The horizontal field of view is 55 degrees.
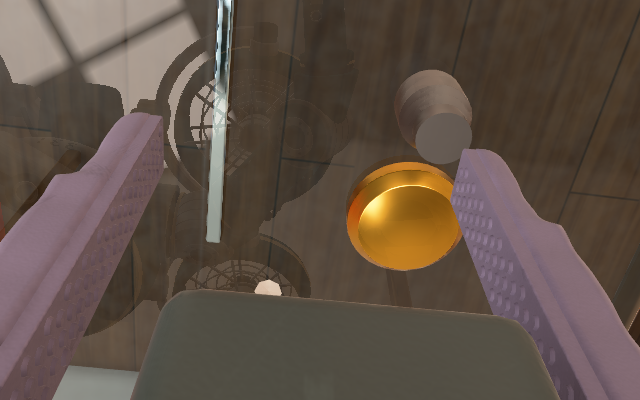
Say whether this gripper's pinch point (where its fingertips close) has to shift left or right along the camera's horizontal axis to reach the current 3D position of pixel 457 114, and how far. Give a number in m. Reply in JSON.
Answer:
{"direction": "right", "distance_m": 0.064}

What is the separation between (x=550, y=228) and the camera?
0.131 meters

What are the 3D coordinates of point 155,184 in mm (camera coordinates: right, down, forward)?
(-43, -4, 160)

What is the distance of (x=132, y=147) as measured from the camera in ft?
0.469

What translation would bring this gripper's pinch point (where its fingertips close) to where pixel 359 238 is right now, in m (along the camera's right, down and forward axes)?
(0.024, 0.033, 0.175)

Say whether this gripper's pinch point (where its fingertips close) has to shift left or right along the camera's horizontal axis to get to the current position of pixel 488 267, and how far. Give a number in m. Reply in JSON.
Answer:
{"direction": "right", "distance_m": 0.040}

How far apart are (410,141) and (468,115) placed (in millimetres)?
30

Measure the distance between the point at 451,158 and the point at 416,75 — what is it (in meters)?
0.051

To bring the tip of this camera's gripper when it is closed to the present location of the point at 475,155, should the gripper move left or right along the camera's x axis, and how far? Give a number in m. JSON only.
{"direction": "right", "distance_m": 0.044}

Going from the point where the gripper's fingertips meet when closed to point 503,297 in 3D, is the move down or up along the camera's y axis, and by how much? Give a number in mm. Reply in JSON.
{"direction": "down", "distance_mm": 31}

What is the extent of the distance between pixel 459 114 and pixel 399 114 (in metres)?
0.033

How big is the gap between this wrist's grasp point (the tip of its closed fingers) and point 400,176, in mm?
166

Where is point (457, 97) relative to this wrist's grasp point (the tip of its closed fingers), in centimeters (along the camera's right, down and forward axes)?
(6.7, -3.7, 12.1)

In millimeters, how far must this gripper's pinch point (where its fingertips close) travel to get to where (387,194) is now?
165

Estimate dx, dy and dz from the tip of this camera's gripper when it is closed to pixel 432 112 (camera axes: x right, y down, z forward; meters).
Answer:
(0.053, -0.029, 0.109)

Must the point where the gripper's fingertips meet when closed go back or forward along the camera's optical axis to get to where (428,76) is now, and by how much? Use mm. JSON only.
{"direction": "forward", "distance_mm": 134}

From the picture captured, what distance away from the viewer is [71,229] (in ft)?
0.361

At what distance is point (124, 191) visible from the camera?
129 millimetres

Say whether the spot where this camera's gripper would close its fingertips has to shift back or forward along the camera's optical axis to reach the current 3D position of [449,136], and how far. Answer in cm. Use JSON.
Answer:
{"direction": "forward", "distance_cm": 11.2}

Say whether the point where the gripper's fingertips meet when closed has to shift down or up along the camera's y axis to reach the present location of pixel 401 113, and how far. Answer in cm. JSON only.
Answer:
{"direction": "up", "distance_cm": 3.1}
